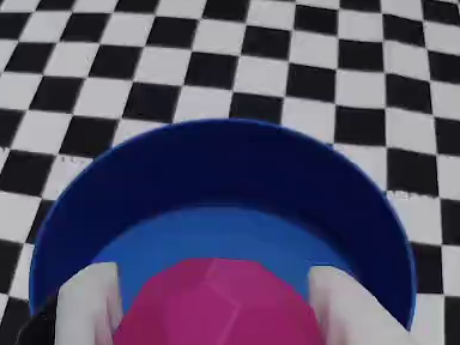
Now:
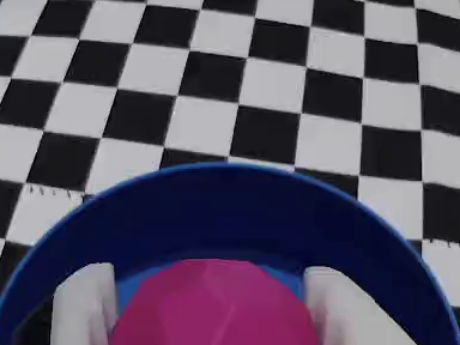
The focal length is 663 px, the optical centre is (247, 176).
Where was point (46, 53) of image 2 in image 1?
[72, 55]
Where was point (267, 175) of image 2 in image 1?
[253, 125]
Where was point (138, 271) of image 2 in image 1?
[147, 220]
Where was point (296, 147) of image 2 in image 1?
[280, 123]
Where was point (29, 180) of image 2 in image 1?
[61, 152]
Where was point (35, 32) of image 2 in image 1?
[61, 39]
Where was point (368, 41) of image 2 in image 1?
[341, 40]
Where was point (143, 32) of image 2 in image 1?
[153, 38]
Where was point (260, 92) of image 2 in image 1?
[250, 82]
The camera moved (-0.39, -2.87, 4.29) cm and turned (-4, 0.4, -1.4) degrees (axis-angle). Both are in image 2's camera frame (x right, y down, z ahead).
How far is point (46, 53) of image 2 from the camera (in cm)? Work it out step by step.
Same point in image 1: (72, 55)
Lens distortion: too large to triangulate
Estimated depth ≈ 22.3 cm
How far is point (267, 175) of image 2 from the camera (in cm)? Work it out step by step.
Same point in image 1: (253, 125)
Lens distortion: small
Corrected for the turn = (253, 125) rotated by (4, -0.4, 1.4) degrees = (250, 78)
Disparity in y = 78 − 175 = -97 px
Pixels from centre = 78 − 176 = -98 px
Depth = (focal length × move down − pixels from centre × move ahead) ÷ disparity = (663 × (-2.87) − (-98) × 4.29) ÷ (-97) = (-1902.81 − (-420.42)) ÷ (-97) = -1482.39 ÷ (-97) = 15.3 cm
